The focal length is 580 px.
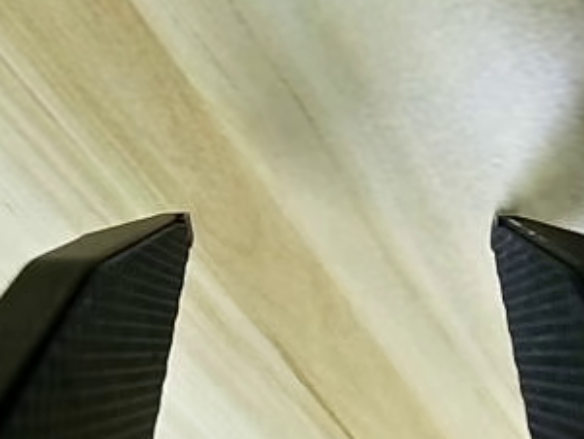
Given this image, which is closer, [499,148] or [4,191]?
[499,148]

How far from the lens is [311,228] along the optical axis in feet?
0.386

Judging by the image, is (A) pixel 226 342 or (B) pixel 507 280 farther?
(A) pixel 226 342

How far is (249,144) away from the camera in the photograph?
0.110 m

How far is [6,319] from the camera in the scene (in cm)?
6.8

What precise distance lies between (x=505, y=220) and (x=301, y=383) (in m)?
0.080

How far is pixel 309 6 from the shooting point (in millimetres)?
87

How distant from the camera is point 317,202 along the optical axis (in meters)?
0.113

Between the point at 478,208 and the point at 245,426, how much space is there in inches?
4.31

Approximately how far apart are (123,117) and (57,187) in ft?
0.098

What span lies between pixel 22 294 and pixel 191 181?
5.4 centimetres

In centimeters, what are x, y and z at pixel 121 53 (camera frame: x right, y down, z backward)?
(-3.0, -2.9, -10.7)

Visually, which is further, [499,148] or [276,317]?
[276,317]

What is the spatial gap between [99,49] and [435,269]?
0.242 ft

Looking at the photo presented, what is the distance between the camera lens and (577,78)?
3.01 inches

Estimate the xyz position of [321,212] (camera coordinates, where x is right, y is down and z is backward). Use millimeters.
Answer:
(6, -1, -114)

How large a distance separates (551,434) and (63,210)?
0.112 meters

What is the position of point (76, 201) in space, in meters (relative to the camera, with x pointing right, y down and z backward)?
(-0.047, -0.004, -0.137)

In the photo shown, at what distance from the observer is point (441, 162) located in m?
0.095

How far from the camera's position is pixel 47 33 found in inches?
4.35

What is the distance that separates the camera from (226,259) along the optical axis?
0.438 feet
